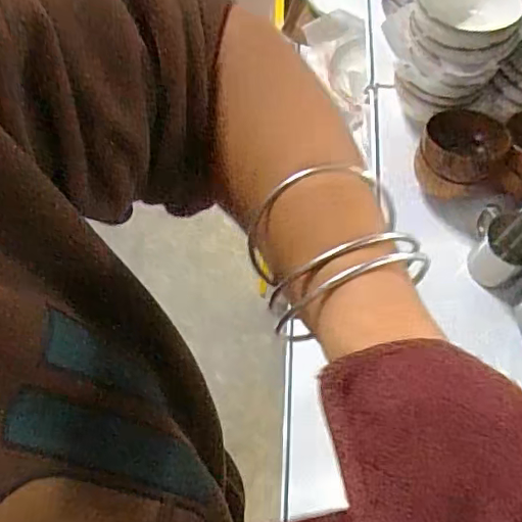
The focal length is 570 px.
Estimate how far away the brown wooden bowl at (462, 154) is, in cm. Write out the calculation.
Edges: (415, 152), (509, 151)
True size ≈ 11.8 cm
Size in the image = √((509 - 415)² + (152 - 151)²) = 94 px
Depth = focal length · true size / size in the image = 570 · 11.8 / 94 = 71.6 cm
